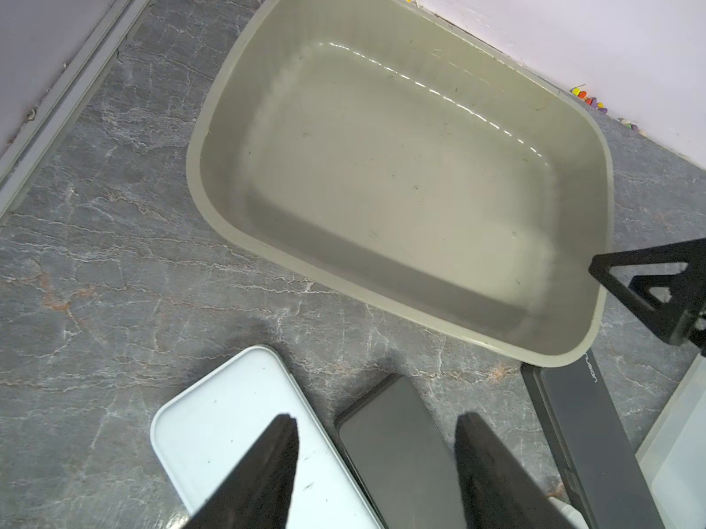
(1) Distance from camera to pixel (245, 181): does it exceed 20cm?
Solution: Yes
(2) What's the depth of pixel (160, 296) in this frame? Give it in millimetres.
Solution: ~245mm
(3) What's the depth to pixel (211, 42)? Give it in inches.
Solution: ~11.7in
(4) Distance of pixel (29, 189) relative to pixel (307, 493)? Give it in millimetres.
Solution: ~299mm
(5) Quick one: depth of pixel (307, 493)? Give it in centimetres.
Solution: ~20.9cm
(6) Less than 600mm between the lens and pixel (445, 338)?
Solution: Yes
